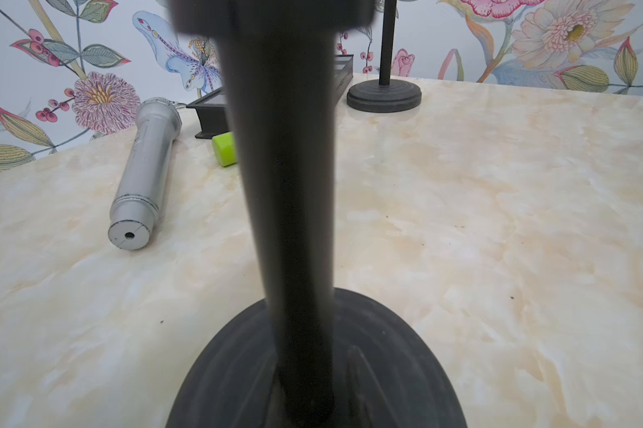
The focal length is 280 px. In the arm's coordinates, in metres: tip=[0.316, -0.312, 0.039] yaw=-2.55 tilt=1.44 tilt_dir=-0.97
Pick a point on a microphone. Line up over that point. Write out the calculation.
Microphone: at (146, 168)
Going straight down, the gripper lands at: (322, 418)
Gap right in the image ≈ -0.150 m
Gap up in the image ≈ 0.169 m
Image right, in the arm's axes = (cos(yaw), sin(yaw)) = (cos(-2.55), sin(-2.55)) = (-0.830, -0.558)
Image up, in the arm's axes = (-sin(yaw), cos(yaw)) = (0.558, -0.830)
Move = gap right × image right + gap up × image up = -0.150 × (-0.830, -0.558) + 0.169 × (0.558, -0.830) = (0.219, -0.057) m
New position = tip + move = (0.316, -0.312) + (0.219, -0.057) = (0.535, -0.369) m
Distance to move = √(0.219² + (-0.057)²) = 0.226 m
Already lined up (within 0.02 m)? 0.226 ≥ 0.02, so no
